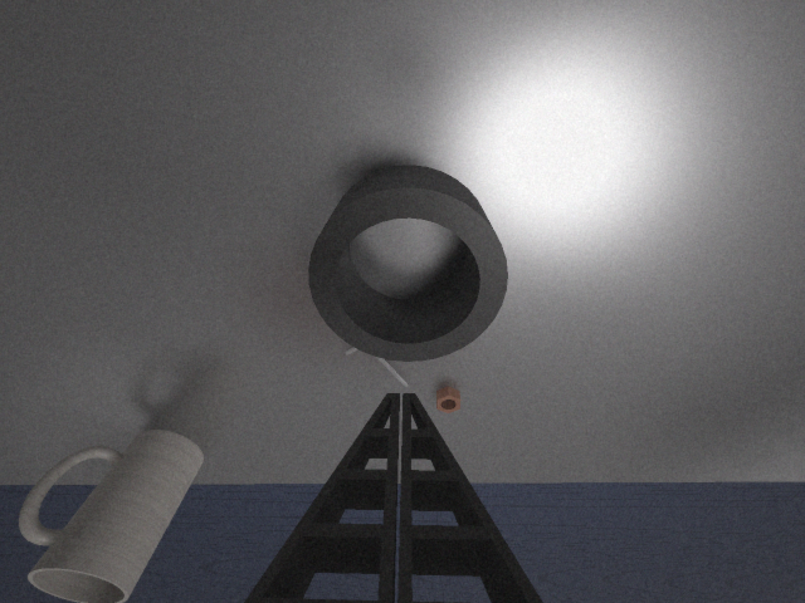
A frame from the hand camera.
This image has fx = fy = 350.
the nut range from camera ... 0.29 meters
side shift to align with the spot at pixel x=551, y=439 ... right 0.14 meters
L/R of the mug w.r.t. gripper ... left
